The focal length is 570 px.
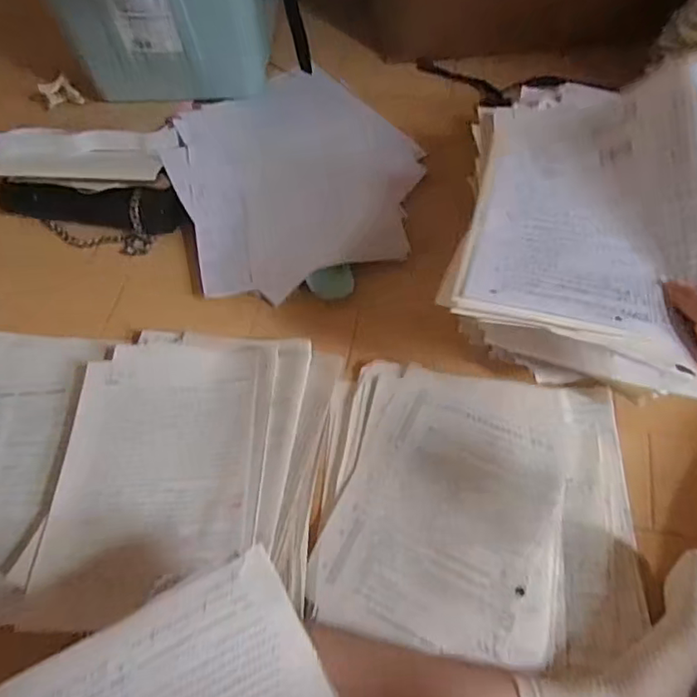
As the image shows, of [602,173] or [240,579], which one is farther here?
[602,173]

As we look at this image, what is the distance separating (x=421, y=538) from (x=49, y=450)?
41.6 centimetres

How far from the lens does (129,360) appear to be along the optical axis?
0.634 metres

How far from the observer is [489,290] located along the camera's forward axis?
434mm

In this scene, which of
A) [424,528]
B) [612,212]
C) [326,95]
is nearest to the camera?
[612,212]

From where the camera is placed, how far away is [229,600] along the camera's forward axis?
15.45 inches

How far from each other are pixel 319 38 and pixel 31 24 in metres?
0.583

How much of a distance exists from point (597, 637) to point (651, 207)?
14.50 inches

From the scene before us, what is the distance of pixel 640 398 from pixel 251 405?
0.390 meters

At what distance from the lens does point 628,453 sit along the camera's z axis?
571mm

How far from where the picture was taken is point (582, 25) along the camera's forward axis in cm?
78.2

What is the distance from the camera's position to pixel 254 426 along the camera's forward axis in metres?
0.574

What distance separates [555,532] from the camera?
0.536 m

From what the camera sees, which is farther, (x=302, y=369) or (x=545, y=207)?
(x=302, y=369)

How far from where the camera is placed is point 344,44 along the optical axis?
909 mm

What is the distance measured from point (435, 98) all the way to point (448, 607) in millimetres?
721

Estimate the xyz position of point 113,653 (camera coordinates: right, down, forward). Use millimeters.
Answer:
(-153, 199, 370)

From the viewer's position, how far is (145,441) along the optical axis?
0.588 metres

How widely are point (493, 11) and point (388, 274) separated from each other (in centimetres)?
43.7

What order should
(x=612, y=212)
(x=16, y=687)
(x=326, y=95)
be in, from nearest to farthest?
(x=16, y=687)
(x=612, y=212)
(x=326, y=95)

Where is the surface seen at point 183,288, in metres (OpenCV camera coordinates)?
(-0.205, -0.075, 0.707)

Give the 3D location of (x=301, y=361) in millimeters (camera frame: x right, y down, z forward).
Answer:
(-49, 13, 590)

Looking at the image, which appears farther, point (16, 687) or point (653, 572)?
point (653, 572)
